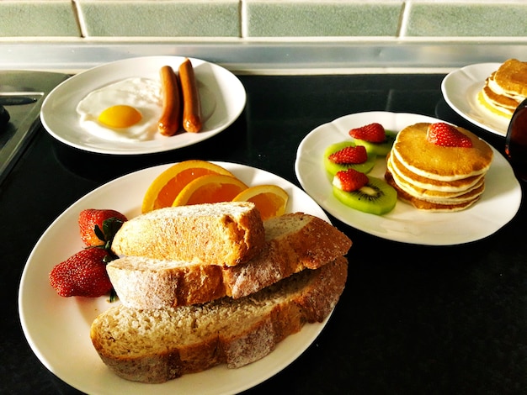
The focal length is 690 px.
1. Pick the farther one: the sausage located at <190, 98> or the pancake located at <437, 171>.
the sausage
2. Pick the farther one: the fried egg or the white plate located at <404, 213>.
the fried egg
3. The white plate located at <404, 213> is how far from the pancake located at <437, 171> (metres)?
roughly 0.049 meters
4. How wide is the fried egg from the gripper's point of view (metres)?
roughly 0.090 meters
